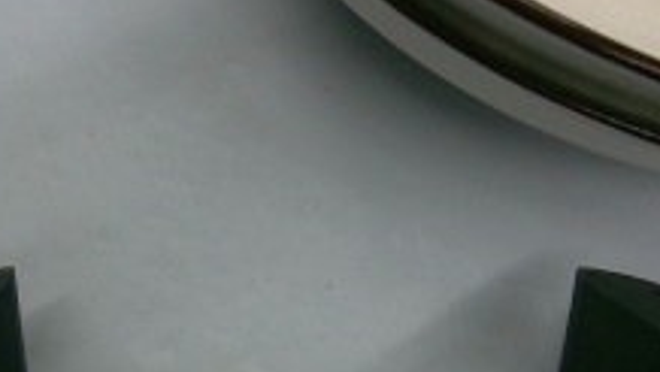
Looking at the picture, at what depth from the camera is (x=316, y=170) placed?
11.4 centimetres

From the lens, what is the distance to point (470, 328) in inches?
4.20

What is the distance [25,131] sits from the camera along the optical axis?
0.360ft

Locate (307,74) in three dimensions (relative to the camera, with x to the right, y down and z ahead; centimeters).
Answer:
(-0.4, -2.0, 12.1)

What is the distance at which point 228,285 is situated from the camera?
0.104m

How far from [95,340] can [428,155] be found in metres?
0.064

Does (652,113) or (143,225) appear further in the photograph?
(143,225)

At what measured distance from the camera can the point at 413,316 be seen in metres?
0.106

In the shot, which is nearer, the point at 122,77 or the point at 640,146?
the point at 640,146

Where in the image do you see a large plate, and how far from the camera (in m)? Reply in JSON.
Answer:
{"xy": [655, 28], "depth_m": 0.120}

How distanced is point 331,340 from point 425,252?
0.022m

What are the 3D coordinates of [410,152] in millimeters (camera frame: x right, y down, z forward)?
(13, -5, 117)

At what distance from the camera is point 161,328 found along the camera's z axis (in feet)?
0.329

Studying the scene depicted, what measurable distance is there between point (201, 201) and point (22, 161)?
0.032 meters

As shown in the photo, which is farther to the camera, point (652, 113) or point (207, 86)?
point (207, 86)

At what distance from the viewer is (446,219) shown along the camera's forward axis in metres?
0.113

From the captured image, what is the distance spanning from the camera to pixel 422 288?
10.8 centimetres

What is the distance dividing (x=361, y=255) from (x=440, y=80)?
3.6 cm
